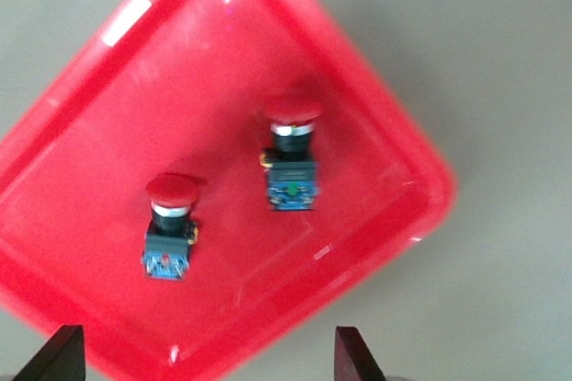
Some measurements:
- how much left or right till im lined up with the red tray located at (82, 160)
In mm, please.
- Just about 107 millimeters to the left.
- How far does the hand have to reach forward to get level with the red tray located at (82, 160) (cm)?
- Still 16.0 centimeters.
